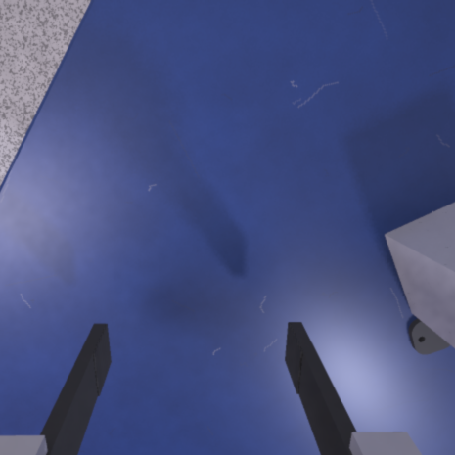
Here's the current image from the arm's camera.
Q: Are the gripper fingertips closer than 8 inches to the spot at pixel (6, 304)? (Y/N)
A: Y
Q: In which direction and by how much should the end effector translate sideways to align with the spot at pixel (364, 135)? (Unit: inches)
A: right: 3.2 inches
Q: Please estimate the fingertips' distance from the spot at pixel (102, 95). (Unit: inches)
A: 4.9 inches
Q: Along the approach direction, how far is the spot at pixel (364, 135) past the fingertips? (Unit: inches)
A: 1.5 inches
